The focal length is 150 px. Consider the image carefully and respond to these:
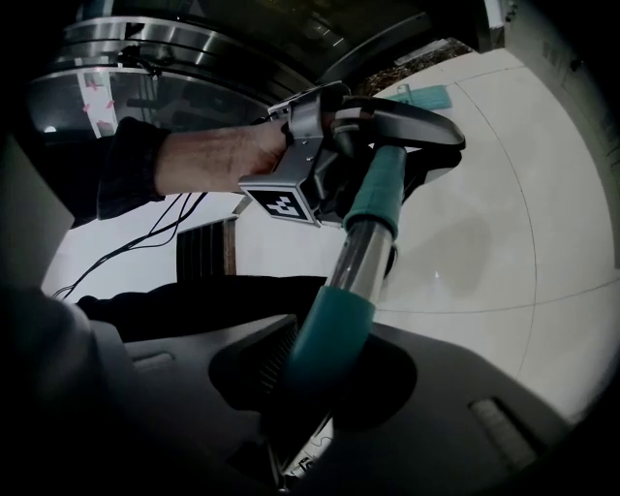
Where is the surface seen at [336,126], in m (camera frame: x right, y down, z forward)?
(0.022, -0.102, 0.102)

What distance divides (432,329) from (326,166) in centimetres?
55.3

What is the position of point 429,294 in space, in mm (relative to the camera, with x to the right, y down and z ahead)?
(377, 149, 377)

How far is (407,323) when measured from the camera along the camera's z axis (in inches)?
16.19

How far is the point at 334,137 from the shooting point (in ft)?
0.359

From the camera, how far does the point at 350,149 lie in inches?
4.52

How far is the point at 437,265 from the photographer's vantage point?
371 millimetres

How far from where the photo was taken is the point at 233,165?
13.2 centimetres

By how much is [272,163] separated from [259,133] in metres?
0.039

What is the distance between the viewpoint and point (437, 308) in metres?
0.351

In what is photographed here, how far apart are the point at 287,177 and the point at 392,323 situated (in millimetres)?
563

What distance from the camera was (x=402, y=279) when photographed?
443mm

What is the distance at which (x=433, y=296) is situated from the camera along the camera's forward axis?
0.367 m

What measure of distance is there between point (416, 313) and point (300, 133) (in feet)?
1.829

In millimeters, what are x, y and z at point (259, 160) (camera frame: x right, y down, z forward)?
(-51, -86, 129)

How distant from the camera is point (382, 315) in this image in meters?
0.479
